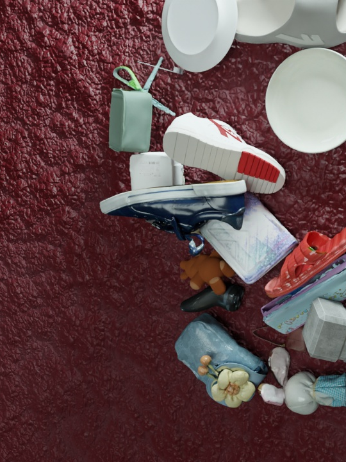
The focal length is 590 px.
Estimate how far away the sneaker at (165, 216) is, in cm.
110.0
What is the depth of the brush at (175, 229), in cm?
122.4
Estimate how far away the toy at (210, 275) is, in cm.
117.7
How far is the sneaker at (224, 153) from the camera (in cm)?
111.1
